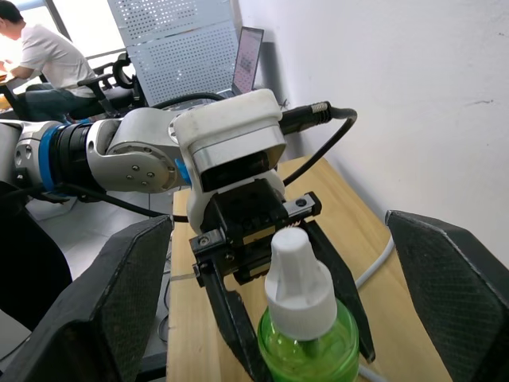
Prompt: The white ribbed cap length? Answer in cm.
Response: 4.4 centimeters

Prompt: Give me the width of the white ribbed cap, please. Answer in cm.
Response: 2.5 centimeters

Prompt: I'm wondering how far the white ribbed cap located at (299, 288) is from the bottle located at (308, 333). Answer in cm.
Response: 2.0 centimeters

